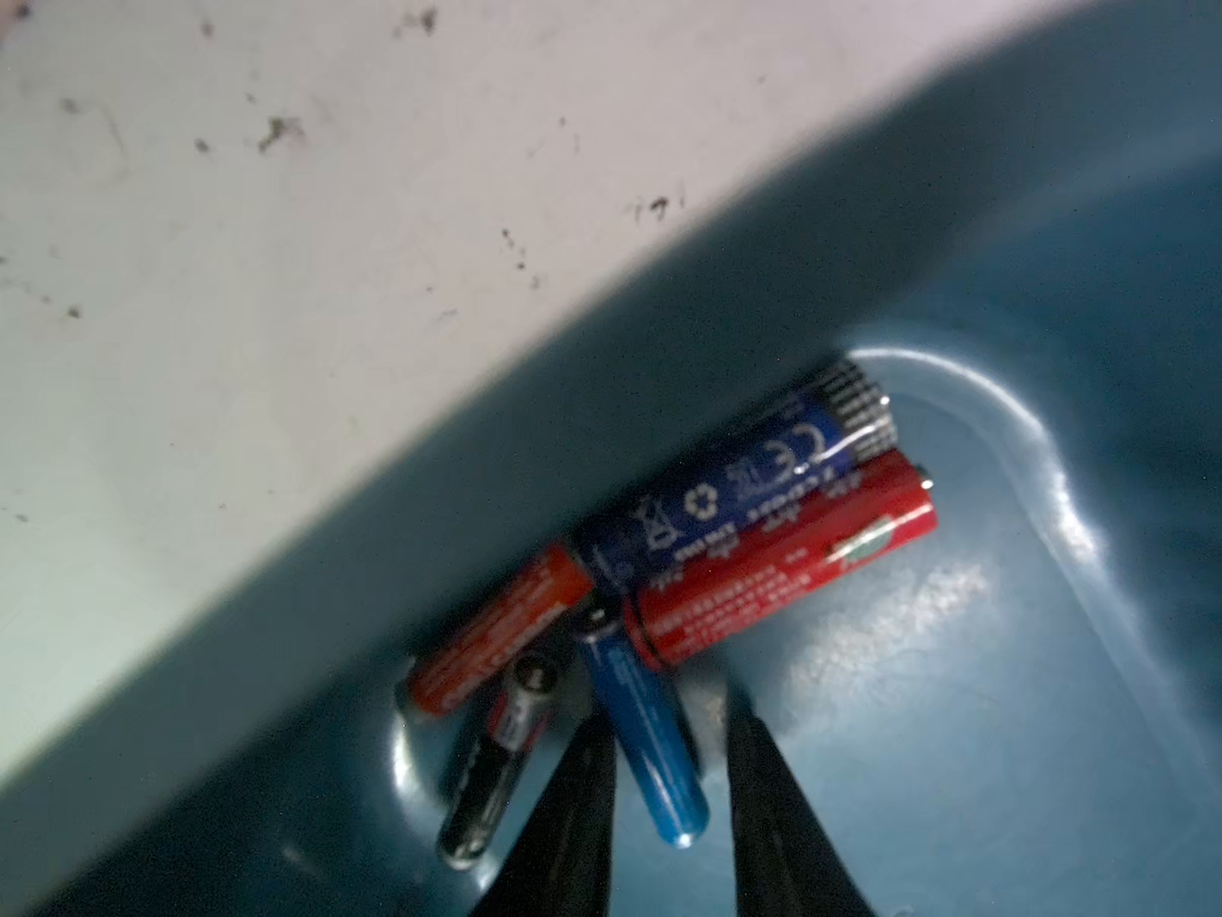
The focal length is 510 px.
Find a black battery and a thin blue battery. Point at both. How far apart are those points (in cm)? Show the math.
Black battery: at (517, 717), depth ≈ 8.7 cm
Thin blue battery: at (629, 689), depth ≈ 8.4 cm
Difference across the image ≈ 2.0 cm
Depth difference = 8.7 - 8.4 = 0.3 cm
Straight-line distance = √(difference across the image² + depth difference²) = √(2.0² + 0.3²) = 2.0 cm
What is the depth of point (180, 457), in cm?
9.0
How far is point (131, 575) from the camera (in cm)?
9.7
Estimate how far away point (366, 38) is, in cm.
7.4
